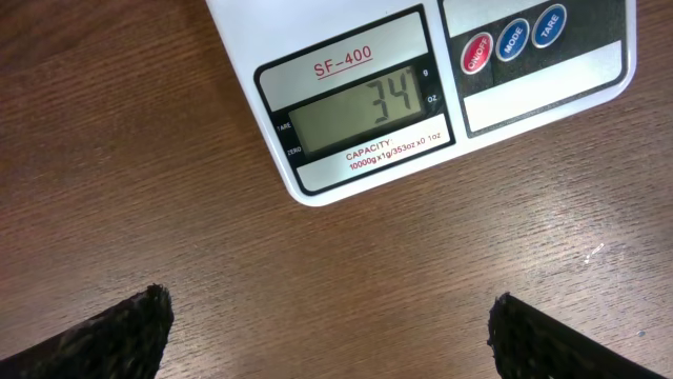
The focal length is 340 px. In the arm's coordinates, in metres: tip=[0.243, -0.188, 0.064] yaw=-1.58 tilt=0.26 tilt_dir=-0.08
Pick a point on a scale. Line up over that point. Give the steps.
Scale: at (391, 84)
Going straight down, the gripper lands at: (332, 228)
Error right in the picture ≈ 0.023 m
Error up in the picture ≈ 0.066 m
Picture right, in the arm's axes = (cos(yaw), sin(yaw)) = (cos(-1.58), sin(-1.58)) = (-0.009, -1.000)
Picture up, in the arm's axes = (-sin(yaw), cos(yaw)) = (1.000, -0.009)
Move = error right × picture right + error up × picture up = 0.023 × (-0.009, -1.000) + 0.066 × (1.000, -0.009) = (0.066, -0.024) m
Goal = tip + move = (0.243, -0.188) + (0.066, -0.024) = (0.309, -0.212) m
Distance to move = √(0.066² + (-0.024)²) = 0.070 m
Lined up before the move (within 0.02 m)? 0.070 ≥ 0.02, so no
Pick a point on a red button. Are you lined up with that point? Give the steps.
Red button: at (477, 51)
Going straight down, the gripper lands at: (332, 228)
Error right in the picture ≈ 0.057 m
Error up in the picture ≈ 0.080 m
Picture right, in the arm's axes = (cos(yaw), sin(yaw)) = (cos(-1.58), sin(-1.58)) = (-0.009, -1.000)
Picture up, in the arm's axes = (-sin(yaw), cos(yaw)) = (1.000, -0.009)
Move = error right × picture right + error up × picture up = 0.057 × (-0.009, -1.000) + 0.080 × (1.000, -0.009) = (0.079, -0.058) m
Goal = tip + move = (0.243, -0.188) + (0.079, -0.058) = (0.322, -0.246) m
Distance to move = √(0.079² + (-0.058)²) = 0.098 m
Lined up (within 0.02 m)? 0.098 ≥ 0.02, so no
